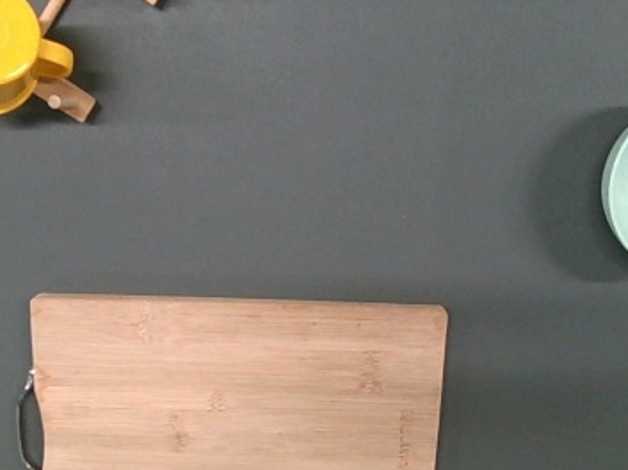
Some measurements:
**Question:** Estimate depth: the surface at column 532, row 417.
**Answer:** 57.6 centimeters

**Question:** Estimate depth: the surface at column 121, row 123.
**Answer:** 52.5 centimeters

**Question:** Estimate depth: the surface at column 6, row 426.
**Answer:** 56.1 centimeters

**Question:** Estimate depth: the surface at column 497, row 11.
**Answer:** 52.2 centimeters

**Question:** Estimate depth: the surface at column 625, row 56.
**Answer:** 53.1 centimeters

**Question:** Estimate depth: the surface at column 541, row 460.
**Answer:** 58.2 centimeters

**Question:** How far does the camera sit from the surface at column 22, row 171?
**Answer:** 52.8 centimeters

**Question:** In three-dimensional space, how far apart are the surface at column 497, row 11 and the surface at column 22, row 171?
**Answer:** 37.9 centimeters

